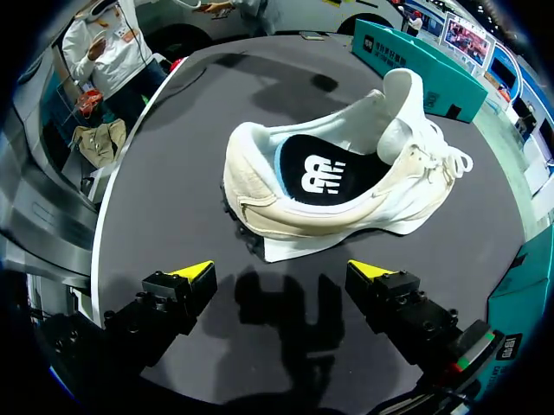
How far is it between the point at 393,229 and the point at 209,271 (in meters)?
0.177

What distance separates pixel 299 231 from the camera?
0.389 ft

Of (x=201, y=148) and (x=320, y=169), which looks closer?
(x=320, y=169)

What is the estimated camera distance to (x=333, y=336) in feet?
0.440

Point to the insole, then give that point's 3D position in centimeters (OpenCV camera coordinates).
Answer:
(325, 173), at (3.1, -1.8, 12.8)

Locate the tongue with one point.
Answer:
(400, 96)

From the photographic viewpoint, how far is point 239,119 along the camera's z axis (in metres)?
0.274

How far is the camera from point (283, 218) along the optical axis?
104 millimetres

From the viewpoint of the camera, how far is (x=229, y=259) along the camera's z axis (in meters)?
0.176

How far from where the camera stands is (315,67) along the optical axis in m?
0.365

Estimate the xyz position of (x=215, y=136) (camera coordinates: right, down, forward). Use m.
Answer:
(-0.102, -0.097, 0.260)

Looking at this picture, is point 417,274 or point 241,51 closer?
point 417,274

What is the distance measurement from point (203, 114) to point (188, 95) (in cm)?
12.6

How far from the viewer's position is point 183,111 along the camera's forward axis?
308mm

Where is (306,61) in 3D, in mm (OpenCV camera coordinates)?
(69, -366, 387)

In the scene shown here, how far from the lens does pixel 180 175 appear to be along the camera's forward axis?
229 millimetres

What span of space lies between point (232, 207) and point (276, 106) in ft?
0.781

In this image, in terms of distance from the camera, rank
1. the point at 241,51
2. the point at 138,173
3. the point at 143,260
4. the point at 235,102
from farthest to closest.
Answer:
the point at 241,51
the point at 235,102
the point at 138,173
the point at 143,260

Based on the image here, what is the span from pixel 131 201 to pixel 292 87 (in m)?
0.354
